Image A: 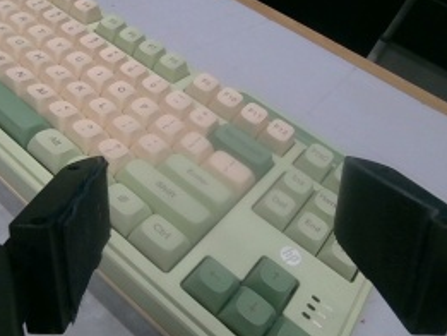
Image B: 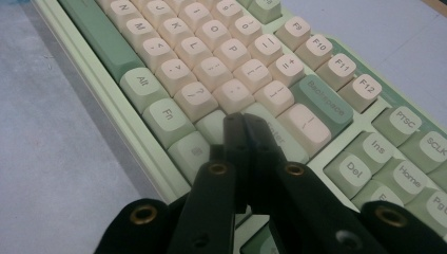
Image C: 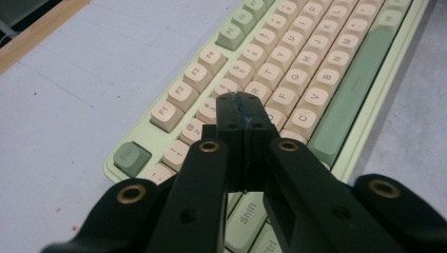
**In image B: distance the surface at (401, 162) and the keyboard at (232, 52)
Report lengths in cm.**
10.7 cm

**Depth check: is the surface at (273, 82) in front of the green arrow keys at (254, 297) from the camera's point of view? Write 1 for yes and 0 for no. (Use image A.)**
0

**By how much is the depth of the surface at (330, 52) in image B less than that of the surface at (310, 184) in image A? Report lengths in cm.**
6.2 cm

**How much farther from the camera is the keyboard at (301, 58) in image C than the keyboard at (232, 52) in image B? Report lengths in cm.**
3.3 cm

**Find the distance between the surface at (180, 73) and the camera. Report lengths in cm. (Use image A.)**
24.5 cm

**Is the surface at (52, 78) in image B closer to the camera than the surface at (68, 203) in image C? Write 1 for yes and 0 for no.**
1

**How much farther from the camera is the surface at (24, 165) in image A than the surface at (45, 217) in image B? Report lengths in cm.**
6.3 cm

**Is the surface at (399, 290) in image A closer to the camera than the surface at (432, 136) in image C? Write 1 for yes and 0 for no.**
1

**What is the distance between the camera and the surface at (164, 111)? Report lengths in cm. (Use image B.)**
11.1 cm

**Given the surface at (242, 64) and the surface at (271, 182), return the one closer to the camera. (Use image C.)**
the surface at (271, 182)

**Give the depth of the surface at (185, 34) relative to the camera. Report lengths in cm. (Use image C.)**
25.3 cm

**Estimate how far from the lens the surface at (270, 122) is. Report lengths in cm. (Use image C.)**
9.0 cm

